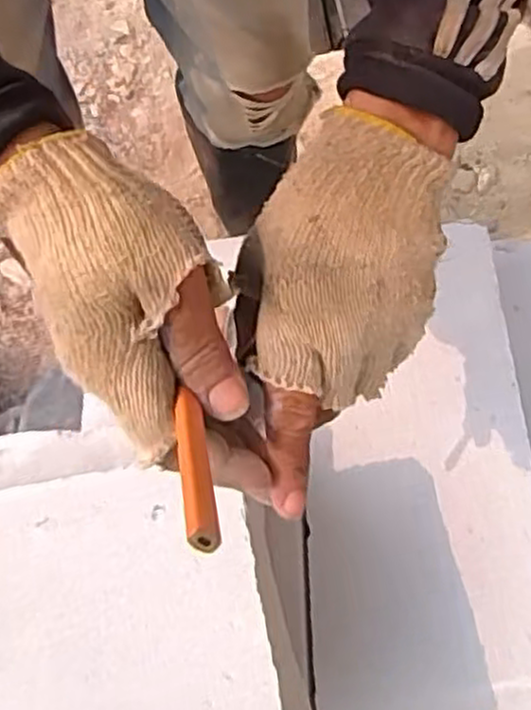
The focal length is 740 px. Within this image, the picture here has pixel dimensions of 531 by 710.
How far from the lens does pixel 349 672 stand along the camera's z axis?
2.016ft

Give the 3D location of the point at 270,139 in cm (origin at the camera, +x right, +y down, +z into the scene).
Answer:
(0.6, -22.0, 74.1)

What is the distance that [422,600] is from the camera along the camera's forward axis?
0.618 meters

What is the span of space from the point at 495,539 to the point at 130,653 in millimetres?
307

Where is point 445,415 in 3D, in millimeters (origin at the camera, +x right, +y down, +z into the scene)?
(162, 53, 653)

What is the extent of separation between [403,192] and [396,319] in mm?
57

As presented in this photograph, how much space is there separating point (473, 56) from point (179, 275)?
15.5 cm

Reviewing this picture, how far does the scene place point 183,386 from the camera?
31.5 cm

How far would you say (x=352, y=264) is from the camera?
31.5cm

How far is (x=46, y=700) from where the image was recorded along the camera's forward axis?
1.516 feet

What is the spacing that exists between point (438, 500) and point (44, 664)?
12.68 inches

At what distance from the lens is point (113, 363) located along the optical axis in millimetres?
301

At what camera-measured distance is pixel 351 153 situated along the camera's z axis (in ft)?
1.031

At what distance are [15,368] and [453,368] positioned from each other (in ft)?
2.286

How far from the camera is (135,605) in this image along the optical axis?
0.468 m

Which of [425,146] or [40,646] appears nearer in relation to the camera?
[425,146]

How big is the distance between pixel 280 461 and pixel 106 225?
12.3 centimetres

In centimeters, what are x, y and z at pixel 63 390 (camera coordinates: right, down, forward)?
(-24.4, 3.8, 98.5)

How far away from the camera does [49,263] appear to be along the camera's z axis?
0.310m
